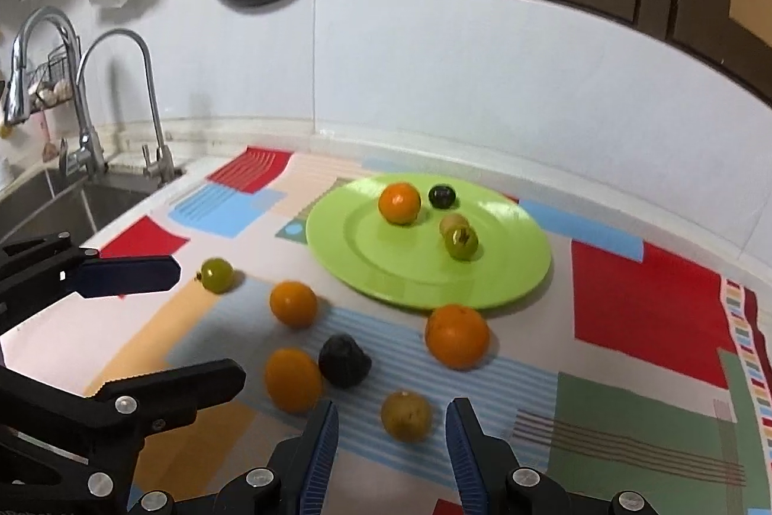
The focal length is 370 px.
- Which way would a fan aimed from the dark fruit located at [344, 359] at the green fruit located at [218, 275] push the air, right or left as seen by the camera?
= left
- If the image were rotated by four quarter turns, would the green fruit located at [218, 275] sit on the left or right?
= left
